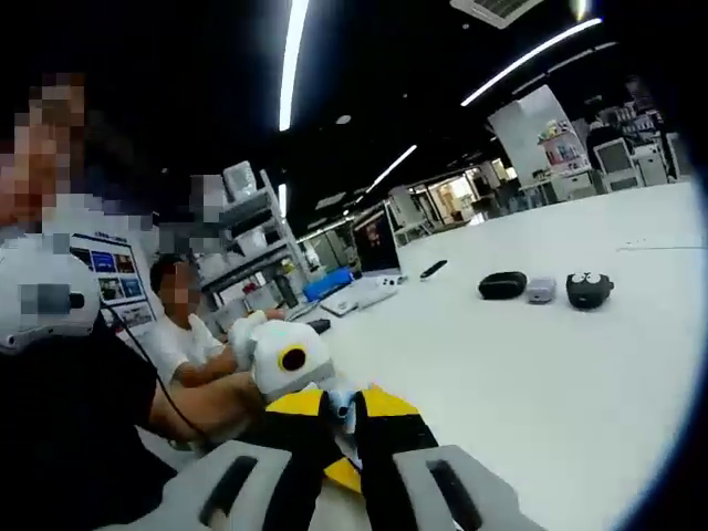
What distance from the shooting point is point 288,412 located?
8.0 centimetres

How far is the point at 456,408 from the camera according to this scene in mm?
178

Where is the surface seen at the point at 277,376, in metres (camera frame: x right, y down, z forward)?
(-0.059, 0.083, 0.186)

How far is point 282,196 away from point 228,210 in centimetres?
274.3

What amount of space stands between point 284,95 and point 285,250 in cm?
169.1

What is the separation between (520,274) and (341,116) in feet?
10.776

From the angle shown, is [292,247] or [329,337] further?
[292,247]

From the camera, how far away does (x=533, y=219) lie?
614 millimetres

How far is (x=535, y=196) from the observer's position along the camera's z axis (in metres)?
2.604

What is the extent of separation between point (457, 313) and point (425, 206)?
5.694 meters

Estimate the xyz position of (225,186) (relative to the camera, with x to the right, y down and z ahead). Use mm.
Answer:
(-1310, -1031, 2159)

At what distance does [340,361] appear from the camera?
0.397m

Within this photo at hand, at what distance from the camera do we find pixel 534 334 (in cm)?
19.8

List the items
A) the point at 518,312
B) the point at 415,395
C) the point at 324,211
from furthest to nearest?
the point at 324,211, the point at 518,312, the point at 415,395

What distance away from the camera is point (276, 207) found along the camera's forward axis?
2.165 meters

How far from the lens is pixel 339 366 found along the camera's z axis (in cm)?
37.9

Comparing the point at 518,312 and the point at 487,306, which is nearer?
the point at 518,312
